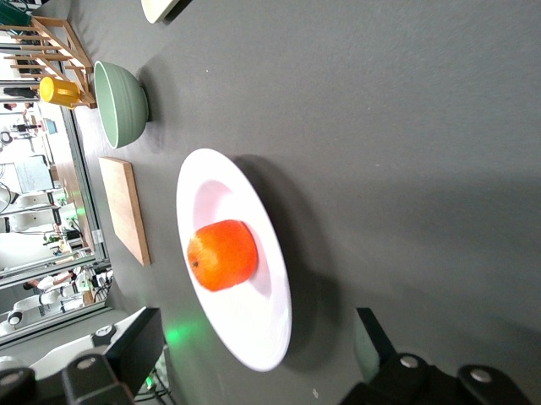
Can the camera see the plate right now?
Yes

